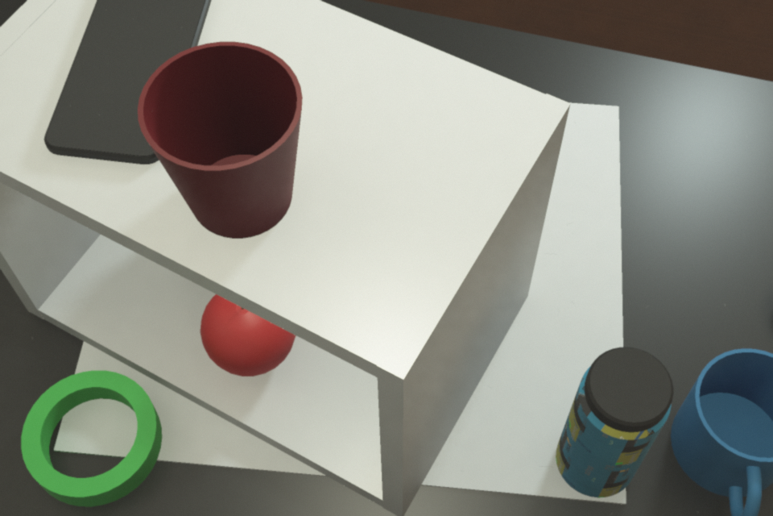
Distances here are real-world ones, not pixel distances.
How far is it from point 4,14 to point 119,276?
1.209 ft

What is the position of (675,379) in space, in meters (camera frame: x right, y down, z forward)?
(0.240, 0.101, 0.864)

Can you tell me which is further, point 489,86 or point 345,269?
point 489,86

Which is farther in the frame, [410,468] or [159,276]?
[159,276]

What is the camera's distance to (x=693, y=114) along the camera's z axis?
3.300 ft

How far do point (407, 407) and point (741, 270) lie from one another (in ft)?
1.393

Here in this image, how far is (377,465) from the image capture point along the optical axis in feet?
2.653

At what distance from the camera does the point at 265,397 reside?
83.9 cm

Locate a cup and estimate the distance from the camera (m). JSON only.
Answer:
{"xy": [225, 127], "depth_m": 0.636}

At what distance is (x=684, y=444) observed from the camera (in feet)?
2.642

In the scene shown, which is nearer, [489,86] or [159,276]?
[489,86]

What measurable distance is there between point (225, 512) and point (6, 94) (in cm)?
35.3

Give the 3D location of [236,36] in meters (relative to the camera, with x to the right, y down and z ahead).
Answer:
(-0.103, -0.151, 0.712)

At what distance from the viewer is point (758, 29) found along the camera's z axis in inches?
50.76

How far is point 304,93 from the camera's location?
2.250 ft

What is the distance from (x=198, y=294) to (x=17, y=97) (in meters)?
0.258

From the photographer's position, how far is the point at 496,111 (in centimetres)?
67.6

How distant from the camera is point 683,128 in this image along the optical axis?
998 mm

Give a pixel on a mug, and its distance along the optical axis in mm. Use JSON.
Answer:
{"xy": [735, 422], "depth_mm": 840}
